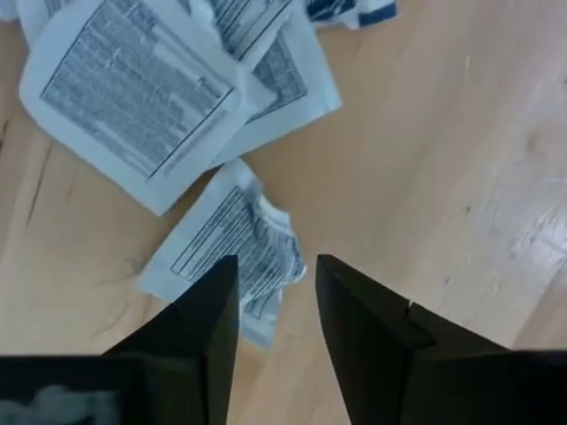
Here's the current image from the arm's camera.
Q: tcp to the white printed packet at <232, 224> along the approach axis, how far
[centimeters] No need to be exact. Leave out the unit.
A: 1
Q: Relative to the TCP, is the white printed packet at <232, 224> off to the right?
A: No.
Q: To get the white printed packet at <232, 224> straight ahead of the gripper, up or down in its camera view?
A: up
